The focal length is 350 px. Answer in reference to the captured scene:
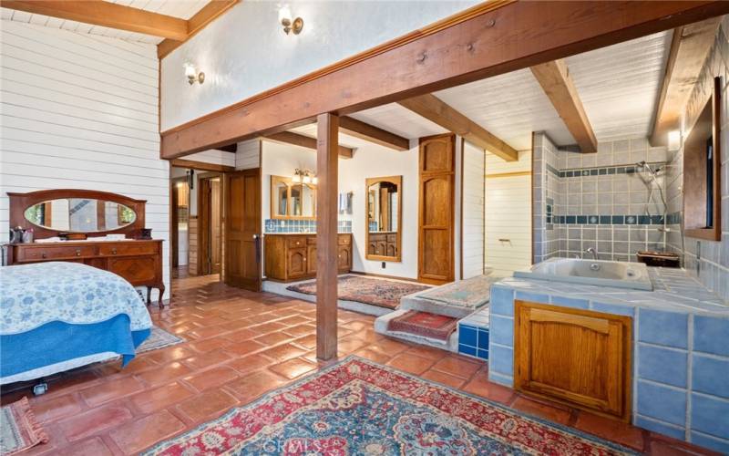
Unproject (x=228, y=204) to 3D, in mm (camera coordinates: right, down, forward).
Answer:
(-2537, -433, 6457)

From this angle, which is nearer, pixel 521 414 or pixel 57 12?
pixel 521 414

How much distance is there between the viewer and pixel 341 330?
11.8 ft

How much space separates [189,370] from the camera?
2.65 meters

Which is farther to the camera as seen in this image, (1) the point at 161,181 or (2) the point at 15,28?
(1) the point at 161,181

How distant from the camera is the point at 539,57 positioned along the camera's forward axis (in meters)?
1.84

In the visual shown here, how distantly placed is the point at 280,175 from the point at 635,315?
17.6 ft

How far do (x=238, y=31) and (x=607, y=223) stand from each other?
602 cm

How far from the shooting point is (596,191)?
18.9 feet

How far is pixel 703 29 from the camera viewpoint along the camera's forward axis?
2238mm

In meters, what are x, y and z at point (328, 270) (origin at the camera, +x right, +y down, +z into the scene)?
(-0.29, 0.34, 2.81)

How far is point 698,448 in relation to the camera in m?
1.77

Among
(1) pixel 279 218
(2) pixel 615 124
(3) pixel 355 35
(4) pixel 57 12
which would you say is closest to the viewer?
(3) pixel 355 35

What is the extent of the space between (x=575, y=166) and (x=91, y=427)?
274 inches

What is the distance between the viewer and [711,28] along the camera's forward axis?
2199 mm

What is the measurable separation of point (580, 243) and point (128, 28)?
707 cm

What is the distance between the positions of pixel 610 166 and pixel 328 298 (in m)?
5.44

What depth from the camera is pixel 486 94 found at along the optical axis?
3.88m

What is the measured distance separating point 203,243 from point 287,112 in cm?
541

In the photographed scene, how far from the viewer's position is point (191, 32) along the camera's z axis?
4289 millimetres

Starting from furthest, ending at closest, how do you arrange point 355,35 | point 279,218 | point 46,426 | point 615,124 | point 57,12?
1. point 279,218
2. point 615,124
3. point 57,12
4. point 355,35
5. point 46,426

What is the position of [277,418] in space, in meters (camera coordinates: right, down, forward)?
(-0.50, 1.08, 1.97)

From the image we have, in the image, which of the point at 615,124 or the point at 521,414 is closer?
the point at 521,414
